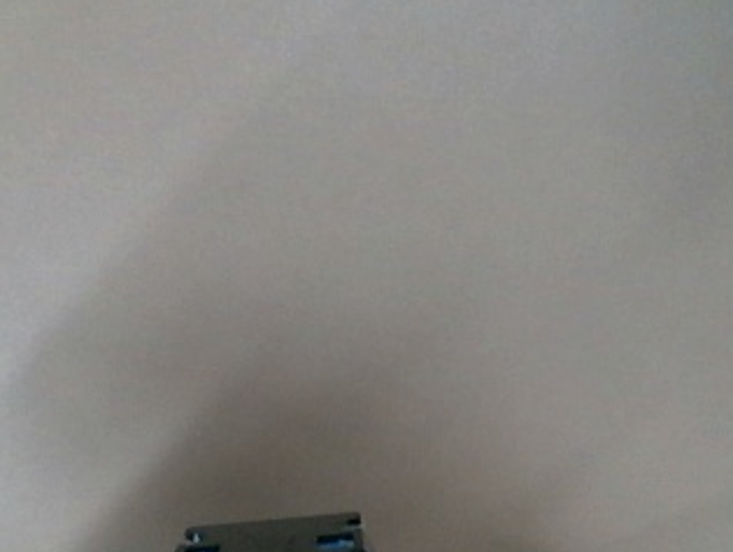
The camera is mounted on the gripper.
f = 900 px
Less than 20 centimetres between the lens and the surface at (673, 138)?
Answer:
no
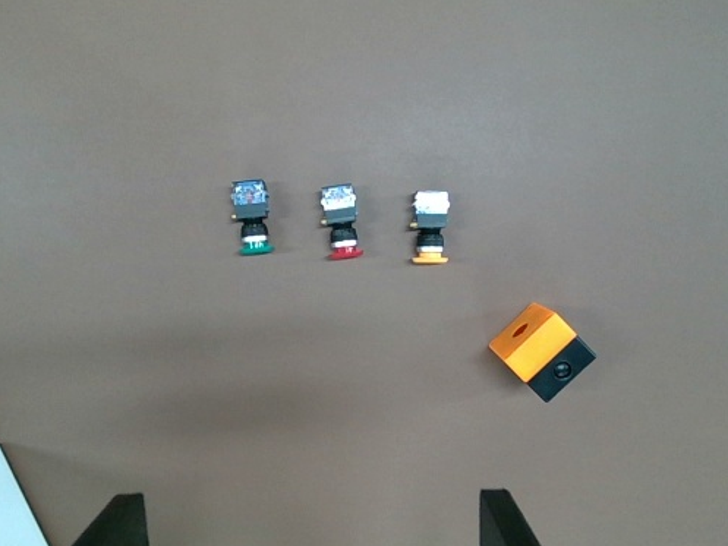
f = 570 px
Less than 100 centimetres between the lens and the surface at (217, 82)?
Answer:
yes
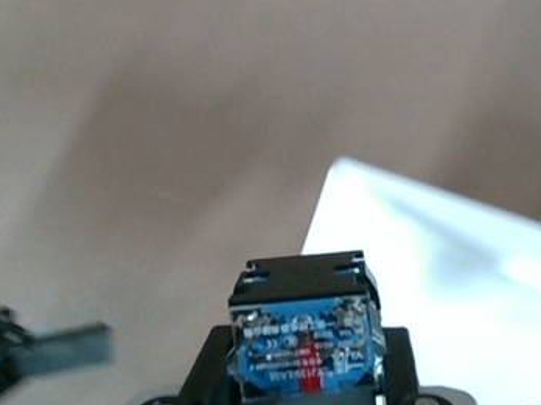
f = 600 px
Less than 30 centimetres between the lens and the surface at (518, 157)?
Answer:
no
